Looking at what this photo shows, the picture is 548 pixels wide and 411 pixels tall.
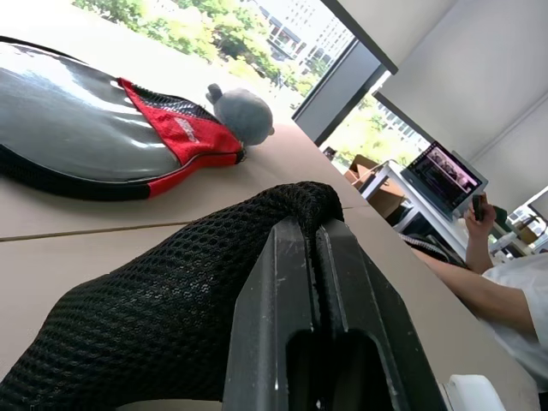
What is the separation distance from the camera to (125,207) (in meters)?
0.25

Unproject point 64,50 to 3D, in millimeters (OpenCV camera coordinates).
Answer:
(-206, -154, 332)

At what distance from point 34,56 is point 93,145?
9.2 centimetres

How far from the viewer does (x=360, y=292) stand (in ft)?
0.21

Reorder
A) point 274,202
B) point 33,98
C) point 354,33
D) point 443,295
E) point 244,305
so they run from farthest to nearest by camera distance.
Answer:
1. point 354,33
2. point 443,295
3. point 33,98
4. point 274,202
5. point 244,305

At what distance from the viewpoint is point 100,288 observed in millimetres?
119

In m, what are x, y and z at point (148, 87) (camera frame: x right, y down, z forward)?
(-0.143, -0.136, 0.384)

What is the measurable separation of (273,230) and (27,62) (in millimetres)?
275

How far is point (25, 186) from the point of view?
0.682 ft

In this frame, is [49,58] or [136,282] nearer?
[136,282]

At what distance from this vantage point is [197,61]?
585mm

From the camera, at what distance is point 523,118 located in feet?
4.14

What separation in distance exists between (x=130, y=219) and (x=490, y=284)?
0.81 meters

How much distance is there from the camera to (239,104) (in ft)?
1.34

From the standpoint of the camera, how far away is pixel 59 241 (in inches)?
7.71

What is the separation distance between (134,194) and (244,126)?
195 millimetres

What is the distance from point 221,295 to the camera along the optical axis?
9.5cm

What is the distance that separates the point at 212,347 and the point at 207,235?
1.28 inches

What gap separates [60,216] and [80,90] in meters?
0.12

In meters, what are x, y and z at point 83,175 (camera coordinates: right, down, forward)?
(-0.126, -0.021, 0.223)

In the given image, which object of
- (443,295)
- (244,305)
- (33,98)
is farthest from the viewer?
(443,295)

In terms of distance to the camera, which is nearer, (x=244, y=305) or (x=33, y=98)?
(x=244, y=305)
